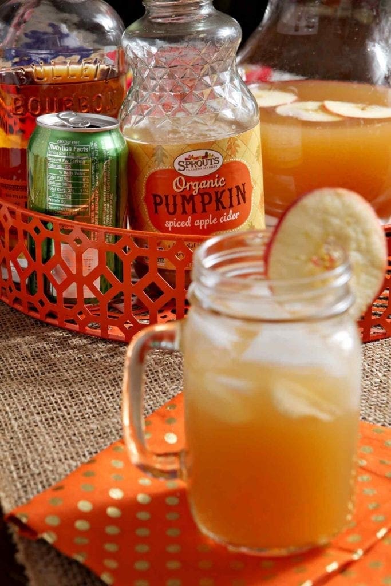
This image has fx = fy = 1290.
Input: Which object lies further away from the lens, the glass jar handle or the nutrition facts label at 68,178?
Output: the nutrition facts label
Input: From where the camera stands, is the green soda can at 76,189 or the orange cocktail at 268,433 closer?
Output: the orange cocktail
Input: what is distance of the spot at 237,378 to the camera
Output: 61.9 centimeters
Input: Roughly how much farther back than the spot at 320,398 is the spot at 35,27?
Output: 28.6 centimeters
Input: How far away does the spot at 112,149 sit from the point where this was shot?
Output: 84.5 centimeters
